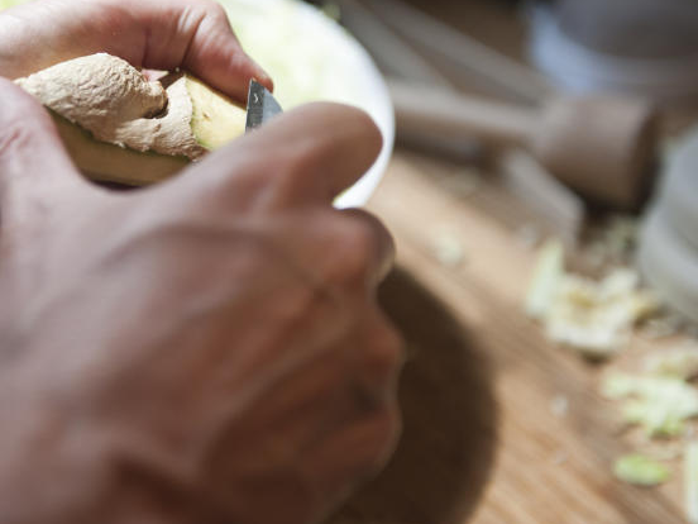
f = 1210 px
Depth estimate for the surface at (525, 186), please. 62.9 centimetres.
Of the two, the surface at (627, 72) and the surface at (486, 320), which is closest to the camera? The surface at (486, 320).
So how far away from us is the wooden utensil seen at (548, 133) in this picture? 60.5 centimetres.
Give the depth of the surface at (642, 281) relative to the camera. 57.7 centimetres.
How far apart are the wooden utensil seen at (548, 133) and the surface at (642, 281) in real space, point to point? 8.4 centimetres.
